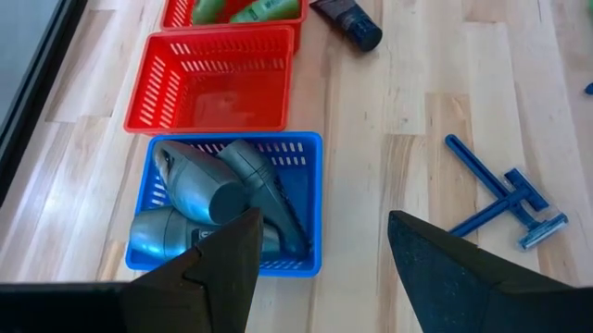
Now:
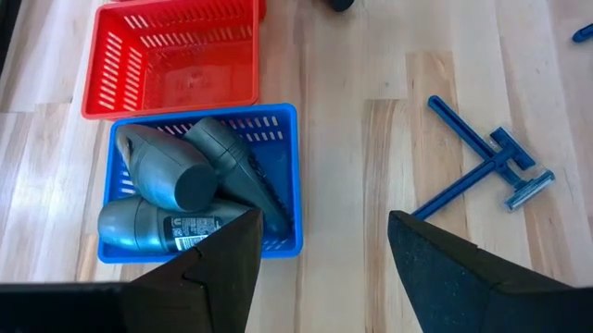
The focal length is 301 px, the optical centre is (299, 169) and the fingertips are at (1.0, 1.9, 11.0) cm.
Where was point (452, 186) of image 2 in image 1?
[466, 222]
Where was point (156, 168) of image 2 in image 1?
[193, 183]
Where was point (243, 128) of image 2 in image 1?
[269, 151]
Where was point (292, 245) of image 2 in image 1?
[309, 266]
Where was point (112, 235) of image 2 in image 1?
[142, 242]
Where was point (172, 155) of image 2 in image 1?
[209, 172]
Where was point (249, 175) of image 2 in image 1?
[274, 196]
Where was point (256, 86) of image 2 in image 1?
[285, 114]
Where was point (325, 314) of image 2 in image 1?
out of view
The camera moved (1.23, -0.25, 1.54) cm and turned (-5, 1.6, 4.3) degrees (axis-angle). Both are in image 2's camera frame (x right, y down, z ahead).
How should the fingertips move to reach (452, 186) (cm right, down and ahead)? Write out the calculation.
In image 1: (466, 222)
Lens distortion: small
Corrected for the turn = (466, 222) rotated by (5, -1.6, -4.3) degrees = (456, 183)
Shift in x = 456 - 452 = 4 px, too small to triangulate
Depth ≈ 27.0 cm
Right of the camera ≈ 13.9 cm
Down from the camera ≈ 1.6 cm
From the fingertips = (right, down, depth) - fingertips = (13.9, 1.6, 27.0) - (1.0, 1.9, 11.0) = (12.9, -0.3, 16.0) cm
Is that point where the fingertips would close? no
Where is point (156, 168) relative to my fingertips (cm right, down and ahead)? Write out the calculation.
In image 1: (193, 183)
Lens distortion: small
Corrected for the turn = (193, 183) rotated by (5, -1.6, -4.3) degrees = (184, 165)
Shift in x = 184 - 156 = 28 px
Pixels from centre = 184 - 299 = -115 px
Depth = (focal length · move right - pixels from centre · move ahead) / shift = (301 · 1.23 - (-115) · 1.54) / 28 = (370.23 - (-177.1)) / 28 = 547.33 / 28 = 19.5 cm
Right of the camera = (x - centre x) · depth / focal length = (156 - 299) · 19.5 / 301 = -9.3 cm
Down from the camera = (y - centre y) · depth / focal length = (168 - 169) · 19.5 / 301 = -0.1 cm
From the fingertips = (right, down, depth) - fingertips = (-9.3, -0.1, 19.5) - (1.0, 1.9, 11.0) = (-10.3, -2.0, 8.5) cm
Is that point where the fingertips would close? no
